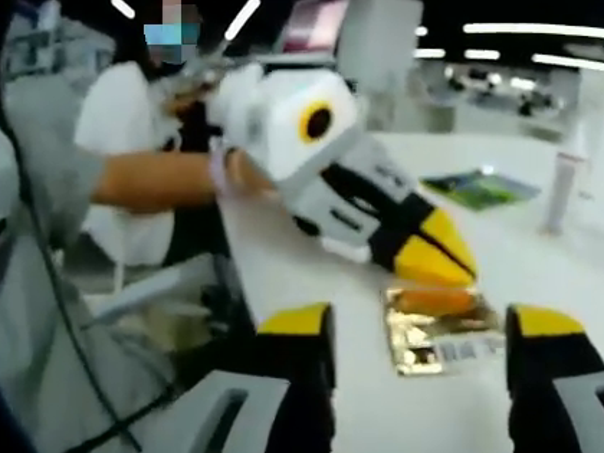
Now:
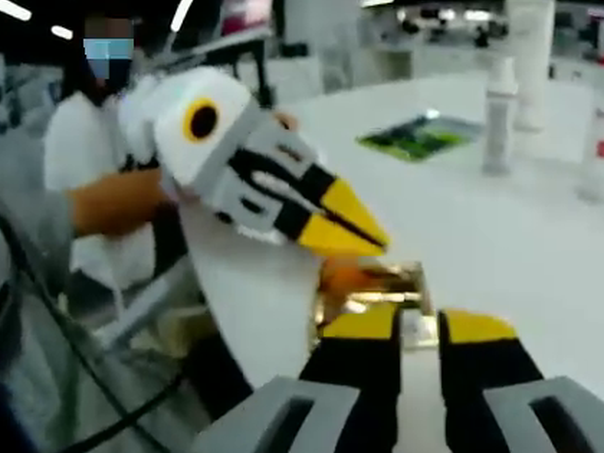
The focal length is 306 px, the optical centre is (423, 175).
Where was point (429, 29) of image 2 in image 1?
[474, 90]
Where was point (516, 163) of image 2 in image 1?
[569, 226]
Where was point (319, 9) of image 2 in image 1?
[373, 51]
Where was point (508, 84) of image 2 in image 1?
[578, 147]
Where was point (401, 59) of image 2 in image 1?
[445, 115]
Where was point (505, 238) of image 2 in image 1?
[564, 293]
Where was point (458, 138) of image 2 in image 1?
[511, 196]
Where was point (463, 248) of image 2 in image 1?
[526, 297]
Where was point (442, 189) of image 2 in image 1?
[501, 240]
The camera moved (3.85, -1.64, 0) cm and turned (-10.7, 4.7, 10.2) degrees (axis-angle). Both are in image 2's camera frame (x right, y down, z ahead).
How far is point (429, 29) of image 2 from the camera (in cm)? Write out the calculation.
In image 1: (474, 90)
Lens distortion: too large to triangulate
Estimated depth ≈ 413.4 cm
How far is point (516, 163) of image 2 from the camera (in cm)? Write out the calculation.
In image 1: (569, 226)
Lens distortion: too large to triangulate
Estimated depth ≈ 34.6 cm
